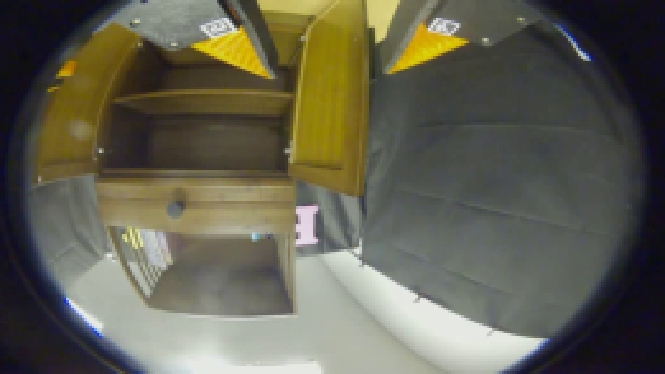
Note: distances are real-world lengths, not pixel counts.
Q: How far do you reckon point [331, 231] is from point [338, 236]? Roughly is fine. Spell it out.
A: Eight centimetres.
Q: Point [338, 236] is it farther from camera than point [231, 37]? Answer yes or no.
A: Yes.
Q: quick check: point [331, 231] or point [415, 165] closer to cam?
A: Point [415, 165].
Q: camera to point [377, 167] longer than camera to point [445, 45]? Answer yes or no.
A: Yes.
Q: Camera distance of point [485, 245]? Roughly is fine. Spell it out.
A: Seventy-two centimetres.
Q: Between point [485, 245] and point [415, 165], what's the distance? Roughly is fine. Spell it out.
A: Sixty centimetres.
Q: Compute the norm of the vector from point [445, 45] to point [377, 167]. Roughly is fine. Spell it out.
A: One hundred nineteen centimetres.
